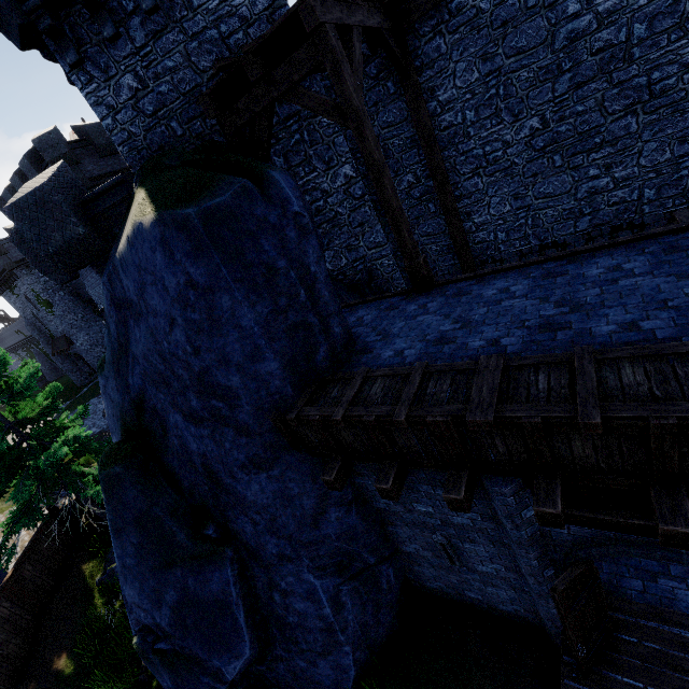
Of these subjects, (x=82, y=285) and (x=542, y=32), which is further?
(x=82, y=285)

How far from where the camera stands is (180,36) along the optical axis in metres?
7.29

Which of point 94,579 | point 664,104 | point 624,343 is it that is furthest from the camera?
point 94,579

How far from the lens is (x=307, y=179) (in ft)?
28.3

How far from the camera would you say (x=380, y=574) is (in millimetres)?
7188

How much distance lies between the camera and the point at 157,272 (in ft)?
20.3

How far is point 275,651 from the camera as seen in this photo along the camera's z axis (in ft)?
24.0

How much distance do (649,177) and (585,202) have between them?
1.16 metres

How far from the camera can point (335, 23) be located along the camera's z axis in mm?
5438

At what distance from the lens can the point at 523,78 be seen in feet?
23.6

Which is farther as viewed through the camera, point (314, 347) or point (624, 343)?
point (314, 347)

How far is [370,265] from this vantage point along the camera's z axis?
9680mm

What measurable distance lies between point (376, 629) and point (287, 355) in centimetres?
612

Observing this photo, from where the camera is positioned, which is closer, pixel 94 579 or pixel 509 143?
pixel 509 143

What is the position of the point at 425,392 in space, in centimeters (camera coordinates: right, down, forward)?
(110, 65, 465)

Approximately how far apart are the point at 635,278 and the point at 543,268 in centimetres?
144

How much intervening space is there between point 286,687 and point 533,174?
504 inches

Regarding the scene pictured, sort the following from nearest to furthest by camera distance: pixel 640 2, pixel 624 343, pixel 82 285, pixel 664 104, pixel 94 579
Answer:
1. pixel 624 343
2. pixel 640 2
3. pixel 664 104
4. pixel 94 579
5. pixel 82 285

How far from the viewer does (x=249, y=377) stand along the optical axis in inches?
241

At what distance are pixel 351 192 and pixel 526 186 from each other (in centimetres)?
426

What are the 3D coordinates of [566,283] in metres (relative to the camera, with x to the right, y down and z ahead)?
(3.39, -0.93, 5.25)

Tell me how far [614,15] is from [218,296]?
870 cm

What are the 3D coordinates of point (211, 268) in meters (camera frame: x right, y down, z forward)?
(-2.26, -1.29, 5.86)
